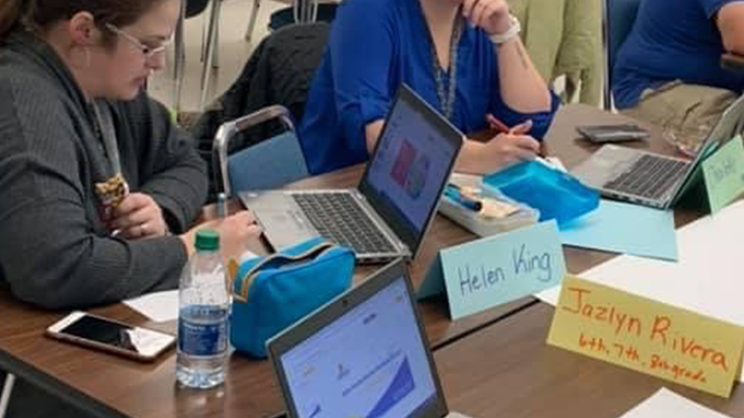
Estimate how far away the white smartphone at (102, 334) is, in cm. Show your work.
Edges: (54, 322), (168, 351)
True span parallel to the image plane: about 14.1 cm
Apparent span = sqrt((168 - 54)^2 + (351 - 322)^2) = 118 px
Focal length: about 1280 px
Distance from the camera = focal length * true span / apparent span = 1280 * 14.1 / 118 = 152.9 cm
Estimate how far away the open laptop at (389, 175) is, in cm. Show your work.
Edges: (271, 251), (452, 126)
True span parallel to the image plane: about 33.0 cm
Apparent span = sqrt((452 - 271)^2 + (251 - 126)^2) = 220 px
Distance from the camera = focal length * true span / apparent span = 1280 * 33.0 / 220 = 192.0 cm
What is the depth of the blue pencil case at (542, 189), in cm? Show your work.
Edges: (484, 178), (600, 196)
True span parallel to the image plane: about 19.2 cm
Apparent span = sqrt((600 - 484)^2 + (196 - 178)^2) = 117 px
Distance from the camera = focal length * true span / apparent span = 1280 * 19.2 / 117 = 210.1 cm
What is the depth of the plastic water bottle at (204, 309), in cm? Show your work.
Edges: (208, 228), (202, 389)
True span parallel to the image plane: about 18.3 cm
Apparent span = sqrt((208 - 202)^2 + (389 - 228)^2) = 161 px
Distance from the camera = focal length * true span / apparent span = 1280 * 18.3 / 161 = 145.5 cm
